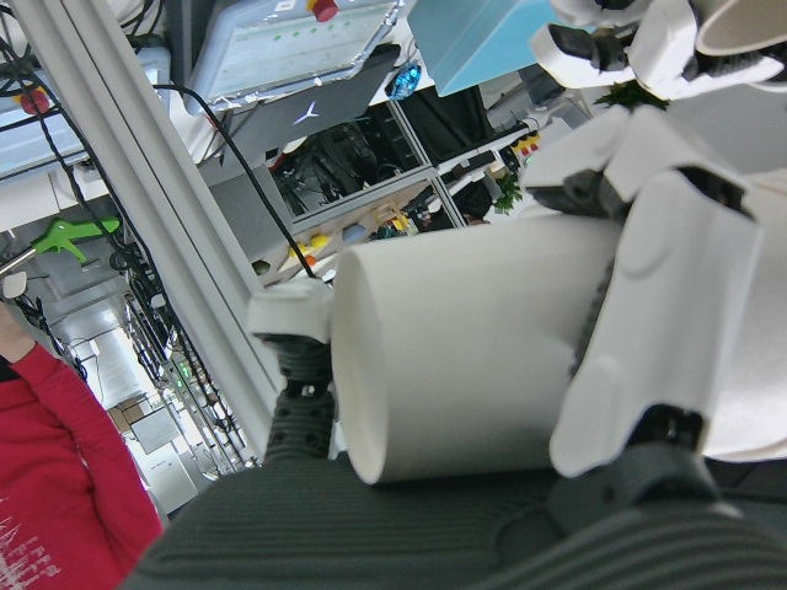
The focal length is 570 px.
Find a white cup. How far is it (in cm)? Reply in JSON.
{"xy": [458, 325], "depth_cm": 10.0}
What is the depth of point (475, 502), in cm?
9.9
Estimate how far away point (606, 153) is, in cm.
10.1
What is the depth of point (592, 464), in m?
0.082
